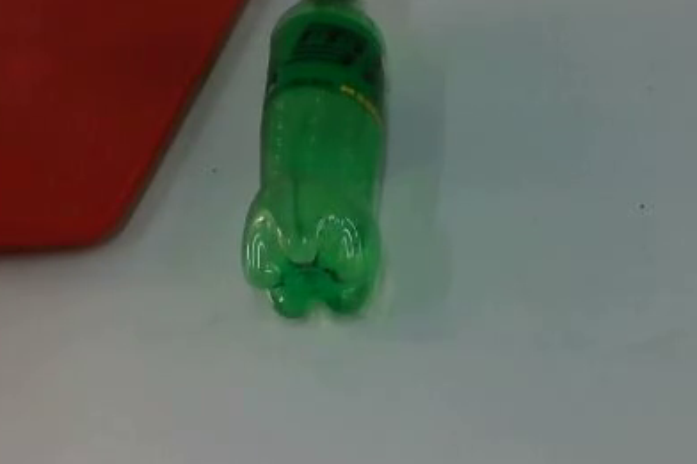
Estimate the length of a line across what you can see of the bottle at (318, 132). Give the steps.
Real size ≈ 5.9 cm
Opposite edges: (263, 130), (385, 135)
Size in the image = √((385 - 263)² + (135 - 130)²) = 122 px
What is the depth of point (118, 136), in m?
0.583
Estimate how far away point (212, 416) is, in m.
0.466
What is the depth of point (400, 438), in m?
0.452
